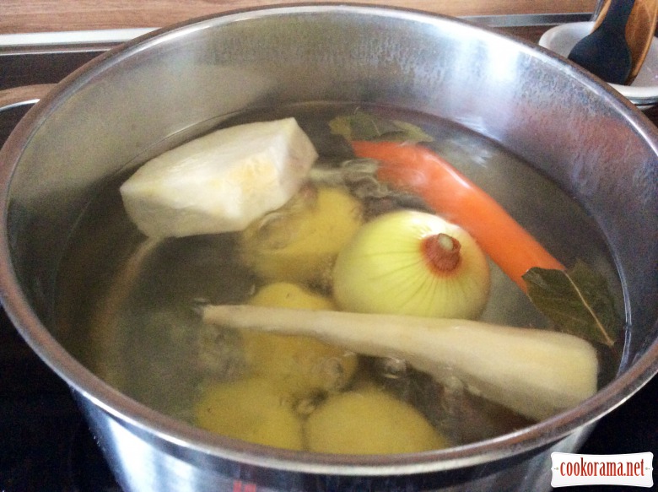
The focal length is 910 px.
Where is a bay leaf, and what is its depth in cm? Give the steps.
Position in the image: (376, 128)
Endpoints: (329, 122), (433, 138)
Size in the image = sqrt((433 - 329)**2 + (138 - 122)**2) = 105 px
Physical size ~ 6.4 cm
Distance from the camera = focal length * physical size / size in the image = 910 * 6.4 / 105 = 55.5 cm
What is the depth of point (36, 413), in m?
0.45
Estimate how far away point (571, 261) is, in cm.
49.3
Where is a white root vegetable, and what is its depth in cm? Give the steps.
Position in the image: (450, 353)
Endpoints: (210, 305), (595, 380)
Size in the image = sqrt((595 - 210)**2 + (380 - 305)**2) = 392 px
Physical size ~ 17.6 cm
Distance from the camera = focal length * physical size / size in the image = 910 * 17.6 / 392 = 40.9 cm
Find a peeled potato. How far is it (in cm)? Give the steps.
Position in the image: (369, 425)
Endpoints: (305, 422), (447, 442)
Size in the image = sqrt((447 - 305)**2 + (442 - 422)**2) = 143 px
Physical size ~ 6.3 cm
Distance from the camera = focal length * physical size / size in the image = 910 * 6.3 / 143 = 40.1 cm
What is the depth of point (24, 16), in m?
0.56
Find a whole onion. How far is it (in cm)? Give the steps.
Position in the image: (412, 267)
Endpoints: (335, 264), (488, 273)
Size in the image = sqrt((488 - 335)**2 + (273 - 264)**2) = 153 px
Physical size ~ 7.3 cm
Distance from the camera = focal length * physical size / size in the image = 910 * 7.3 / 153 = 43.4 cm
